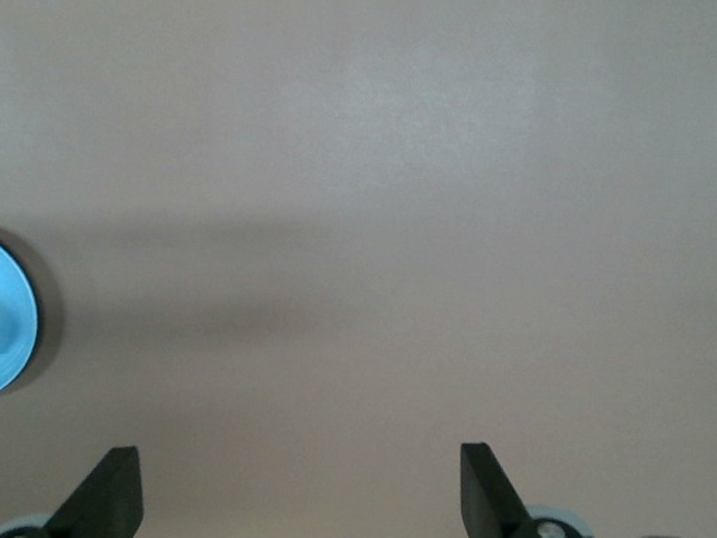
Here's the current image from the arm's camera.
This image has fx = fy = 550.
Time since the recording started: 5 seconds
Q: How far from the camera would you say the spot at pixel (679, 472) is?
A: 656 mm
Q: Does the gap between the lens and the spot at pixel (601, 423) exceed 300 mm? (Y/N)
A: Y
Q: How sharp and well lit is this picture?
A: Dim, slightly soft and grainy
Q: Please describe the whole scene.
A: A plain, greyish-beige surface fills most of the view, with soft shadows and a faint bright patch near the top. A round, bright blue object is partly cut off at the left edge. Two dark gripper fingers reach in from the bottom.
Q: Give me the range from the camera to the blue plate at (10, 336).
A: 573 mm
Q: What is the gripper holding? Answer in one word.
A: Nothing
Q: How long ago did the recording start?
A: The recording started 5 seconds ago.
